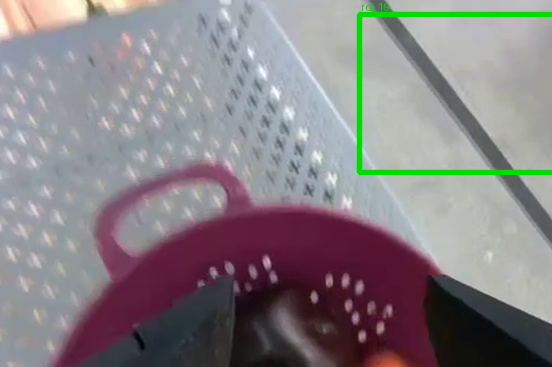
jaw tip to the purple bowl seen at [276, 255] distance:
6 cm
